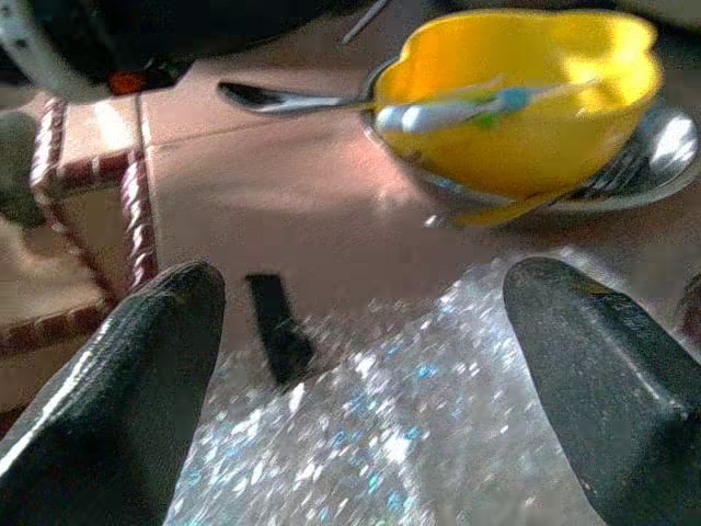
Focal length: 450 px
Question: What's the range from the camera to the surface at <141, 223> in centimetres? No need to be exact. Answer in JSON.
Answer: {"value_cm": 22}

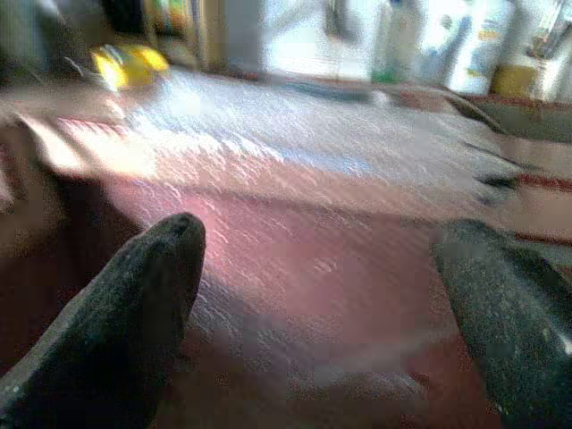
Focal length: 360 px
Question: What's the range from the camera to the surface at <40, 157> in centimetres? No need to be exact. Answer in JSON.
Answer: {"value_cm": 50}

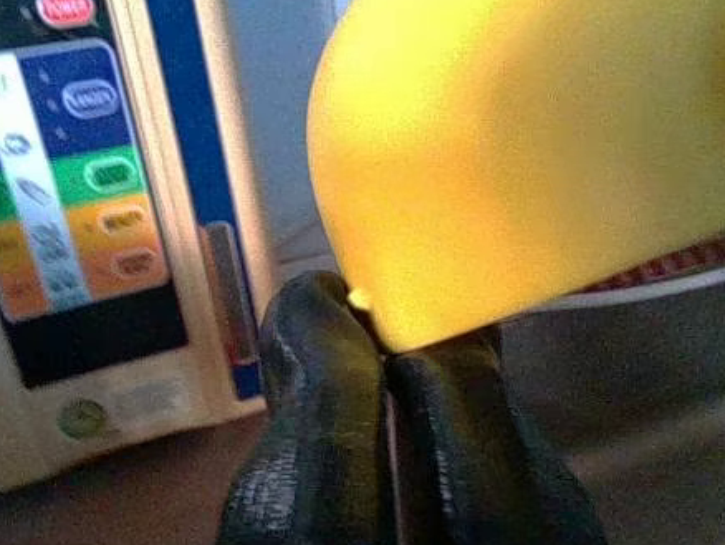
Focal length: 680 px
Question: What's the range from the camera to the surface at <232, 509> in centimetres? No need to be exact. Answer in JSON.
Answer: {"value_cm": 6}

